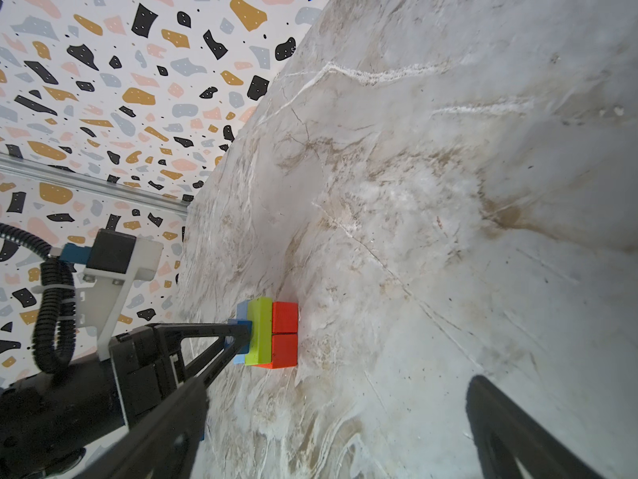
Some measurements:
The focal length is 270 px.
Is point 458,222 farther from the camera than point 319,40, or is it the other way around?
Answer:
I'd go with point 319,40.
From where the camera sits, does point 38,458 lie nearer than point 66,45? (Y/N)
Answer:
Y
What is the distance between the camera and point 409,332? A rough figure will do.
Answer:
The camera is 185 mm from point 409,332.
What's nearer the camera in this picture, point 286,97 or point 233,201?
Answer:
Point 286,97 sits closer.
